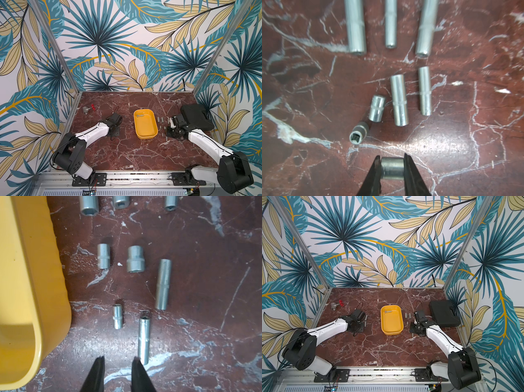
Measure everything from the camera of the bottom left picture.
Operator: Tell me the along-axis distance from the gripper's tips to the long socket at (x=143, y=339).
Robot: approx. 4 centimetres
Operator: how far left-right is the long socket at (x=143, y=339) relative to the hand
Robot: right: 3 centimetres
